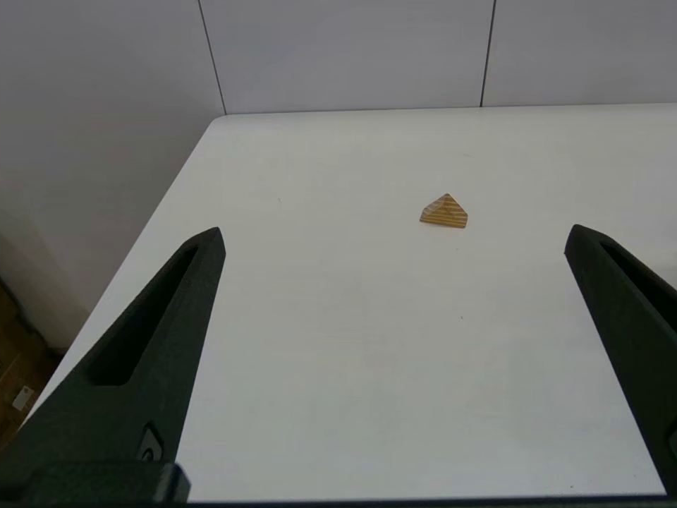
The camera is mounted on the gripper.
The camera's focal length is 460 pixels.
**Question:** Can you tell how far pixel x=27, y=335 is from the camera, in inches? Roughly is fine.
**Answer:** 47 inches

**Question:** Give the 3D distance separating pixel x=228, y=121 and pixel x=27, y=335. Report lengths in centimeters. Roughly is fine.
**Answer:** 90 centimeters

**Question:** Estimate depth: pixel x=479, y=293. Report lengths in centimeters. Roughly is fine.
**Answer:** 39 centimeters

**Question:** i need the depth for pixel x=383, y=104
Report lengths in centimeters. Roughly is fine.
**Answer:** 70 centimeters

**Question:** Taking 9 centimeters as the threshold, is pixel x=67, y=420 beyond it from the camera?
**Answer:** no

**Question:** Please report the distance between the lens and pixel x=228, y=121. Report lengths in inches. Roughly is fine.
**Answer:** 28 inches

